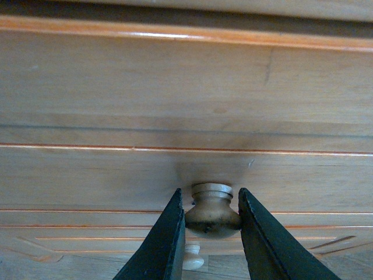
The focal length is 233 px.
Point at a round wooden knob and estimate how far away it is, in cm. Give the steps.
Location: (213, 215)
Edge pixels: (213, 183), (213, 238)
Apparent span = 238 - 183 = 55 px
True span ≈ 2.1 cm
Distance = focal length · true span / apparent span = 233 · 2.1 / 55 = 8.9 cm
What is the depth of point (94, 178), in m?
0.087
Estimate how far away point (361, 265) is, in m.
0.399
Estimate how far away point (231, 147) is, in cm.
7.3
